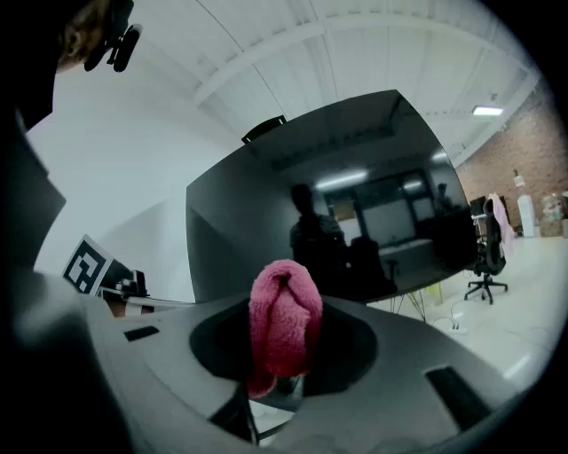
The distance between the lens and pixel column 186, row 123 is eighty-six centimetres.
Judging by eye, pixel column 220, row 143 is one hundred twenty-five centimetres from the camera.
Judging by eye, pixel column 207, row 162 is one hundred six centimetres from the camera.
The Euclidean distance from pixel column 164, row 210 to pixel column 207, row 162 measures sixty-two centimetres.
The image puts pixel column 229, row 121 at a depth of one hundred thirty-five centimetres.
